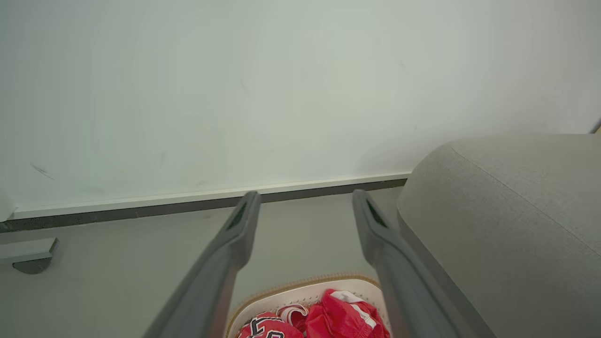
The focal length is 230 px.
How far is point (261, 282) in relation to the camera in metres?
0.553

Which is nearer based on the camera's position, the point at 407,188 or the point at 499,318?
the point at 499,318

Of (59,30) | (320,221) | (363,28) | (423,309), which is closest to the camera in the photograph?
(423,309)

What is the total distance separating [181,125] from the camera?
1.790 ft

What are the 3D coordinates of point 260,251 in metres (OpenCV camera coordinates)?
(-0.110, 0.199, 0.620)

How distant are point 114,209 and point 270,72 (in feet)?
1.828

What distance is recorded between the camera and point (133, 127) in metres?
0.517

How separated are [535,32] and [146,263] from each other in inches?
51.40

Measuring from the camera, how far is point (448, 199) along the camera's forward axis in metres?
0.491

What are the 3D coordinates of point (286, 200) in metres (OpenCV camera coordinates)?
(-0.052, 0.076, 0.792)

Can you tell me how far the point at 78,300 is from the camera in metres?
0.465

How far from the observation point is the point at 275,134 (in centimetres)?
63.6

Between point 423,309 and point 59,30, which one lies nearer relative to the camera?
point 423,309

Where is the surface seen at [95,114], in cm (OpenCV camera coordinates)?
(-44.6, -13.8, 47.7)

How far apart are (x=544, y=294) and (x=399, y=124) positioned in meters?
0.547

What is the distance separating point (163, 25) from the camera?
42.4 centimetres

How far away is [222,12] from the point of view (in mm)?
440

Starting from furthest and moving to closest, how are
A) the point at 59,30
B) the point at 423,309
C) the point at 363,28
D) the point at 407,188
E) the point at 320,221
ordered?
the point at 320,221, the point at 407,188, the point at 363,28, the point at 59,30, the point at 423,309

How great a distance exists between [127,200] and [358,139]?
2.283ft

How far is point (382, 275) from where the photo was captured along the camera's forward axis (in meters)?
0.075

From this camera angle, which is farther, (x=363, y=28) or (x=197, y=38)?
(x=363, y=28)

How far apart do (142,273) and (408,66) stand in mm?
869

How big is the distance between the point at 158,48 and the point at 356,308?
62.3 cm
